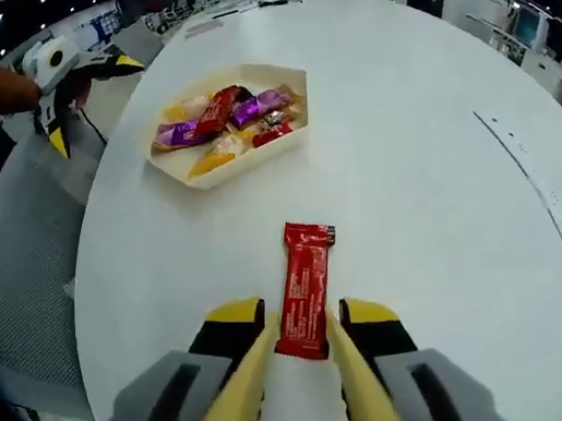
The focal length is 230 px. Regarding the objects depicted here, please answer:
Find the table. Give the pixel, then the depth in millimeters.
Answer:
(428, 188), 180 millimeters

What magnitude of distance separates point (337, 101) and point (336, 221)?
0.549 ft

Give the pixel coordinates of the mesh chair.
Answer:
(19, 296)

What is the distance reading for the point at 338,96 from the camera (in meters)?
0.264

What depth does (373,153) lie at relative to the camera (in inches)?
8.21

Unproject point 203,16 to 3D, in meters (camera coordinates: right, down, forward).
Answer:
(-0.460, -1.035, 0.865)

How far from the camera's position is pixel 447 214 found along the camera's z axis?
0.164 m

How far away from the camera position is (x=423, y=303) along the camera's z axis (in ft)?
0.439

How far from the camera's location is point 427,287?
13.9cm

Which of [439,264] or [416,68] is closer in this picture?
[439,264]

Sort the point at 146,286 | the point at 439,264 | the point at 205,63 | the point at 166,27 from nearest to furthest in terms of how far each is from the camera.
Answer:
the point at 439,264 < the point at 146,286 < the point at 205,63 < the point at 166,27

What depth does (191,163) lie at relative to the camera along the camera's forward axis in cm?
23.2

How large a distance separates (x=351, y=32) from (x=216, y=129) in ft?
1.492

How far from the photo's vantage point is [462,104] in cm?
23.6

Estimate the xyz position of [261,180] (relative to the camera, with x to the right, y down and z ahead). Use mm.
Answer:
(-18, -28, 211)

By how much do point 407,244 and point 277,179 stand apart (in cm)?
12.6

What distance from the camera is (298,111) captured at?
23.4cm

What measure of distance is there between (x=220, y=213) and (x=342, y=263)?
0.111 meters

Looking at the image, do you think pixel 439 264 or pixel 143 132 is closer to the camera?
pixel 439 264
